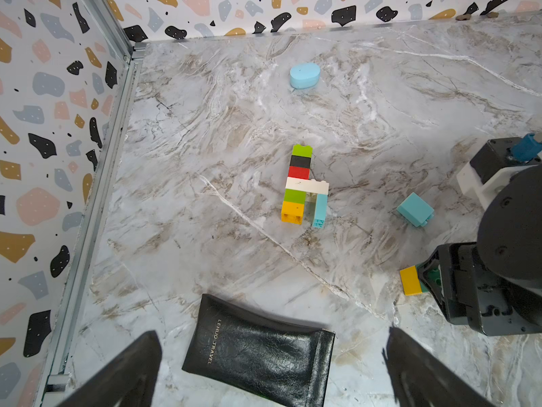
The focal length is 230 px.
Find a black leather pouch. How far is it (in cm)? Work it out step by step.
Pixel: (268, 356)
Edge pixels: (194, 333), (328, 374)
Apparent size = √((328 - 194)² + (374 - 333)²) = 140 px
Actual size ≈ 17.2 cm
Distance = focal length × actual size / apparent size = 230 × 17.2 / 140 = 28.3 cm
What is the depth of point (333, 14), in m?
0.517
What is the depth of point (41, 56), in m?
0.368
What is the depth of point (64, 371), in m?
0.309
